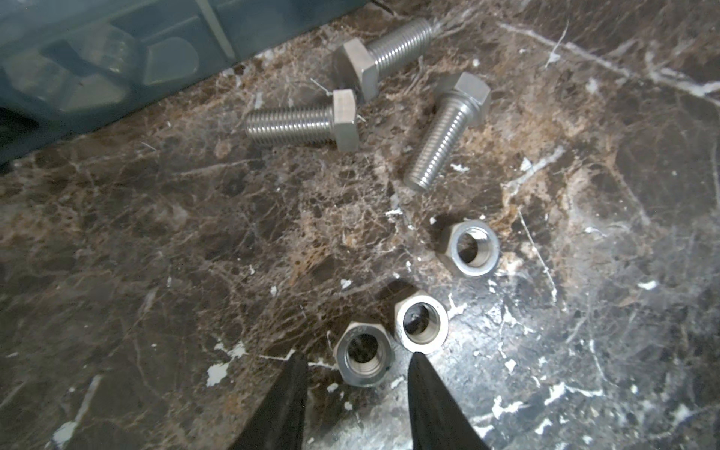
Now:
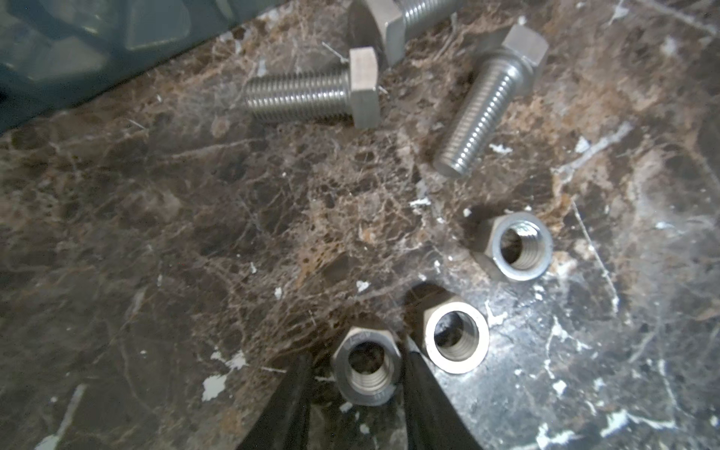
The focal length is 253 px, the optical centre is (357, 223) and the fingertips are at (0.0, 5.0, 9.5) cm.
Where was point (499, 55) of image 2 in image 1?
[453, 95]
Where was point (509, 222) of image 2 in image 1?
[464, 228]
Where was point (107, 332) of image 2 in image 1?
[121, 328]
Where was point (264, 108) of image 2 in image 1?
[262, 135]
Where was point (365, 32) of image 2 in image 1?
[346, 74]
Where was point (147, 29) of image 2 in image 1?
[161, 68]
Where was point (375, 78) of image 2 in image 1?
[353, 114]
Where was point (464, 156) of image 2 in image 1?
[427, 175]
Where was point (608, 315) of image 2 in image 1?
[548, 304]
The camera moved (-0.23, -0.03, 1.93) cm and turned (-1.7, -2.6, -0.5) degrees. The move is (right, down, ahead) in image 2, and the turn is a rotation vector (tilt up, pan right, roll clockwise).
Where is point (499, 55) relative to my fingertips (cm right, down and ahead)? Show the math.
Same point in image 1: (453, 95)
Lens distortion: small
With the camera's turn undone = (453, 95) rotated by (1.7, 2.6, 0.5) degrees = (469, 84)
Shift in x = 469 - 499 = -30 px
Pixels from centre = 469 - 357 = 112 px
Depth = (focal length × move right - pixels from centre × move ahead) / shift = (253 × (-0.23) - 112 × 1.93) / (-30) = (-58.19 - 216.16) / (-30) = -274.35 / (-30) = 9.1 cm
Right of the camera ≈ 5.2 cm
Down from the camera ≈ -5.7 cm
From the fingertips = (right, down, depth) - fingertips = (5.2, -5.7, 9.1) - (0.0, 5.0, 9.5) = (5.2, -10.7, -0.4) cm
If I closed now, would that point be between the fingertips? no
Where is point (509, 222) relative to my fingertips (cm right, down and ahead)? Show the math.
Same point in image 1: (464, 228)
Lens distortion: small
With the camera's turn undone = (464, 228) rotated by (1.7, 2.6, 0.5) degrees = (478, 222)
Shift in x = 478 - 509 = -31 px
Pixels from centre = 478 - 357 = 121 px
Depth = (focal length × move right - pixels from centre × move ahead) / shift = (253 × (-0.23) - 121 × 1.93) / (-31) = (-58.19 - 233.53) / (-31) = -291.72 / (-31) = 9.4 cm
Right of the camera = (x - centre x) × depth / focal length = (509 - 357) × 9.4 / 253 = 5.6 cm
Down from the camera = (y - centre y) × depth / focal length = (222 - 223) × 9.4 / 253 = 0.0 cm
From the fingertips = (right, down, depth) - fingertips = (5.6, 0.0, 9.4) - (0.0, 5.0, 9.5) = (5.6, -5.0, -0.1) cm
If I closed now, would that point be between the fingertips? no
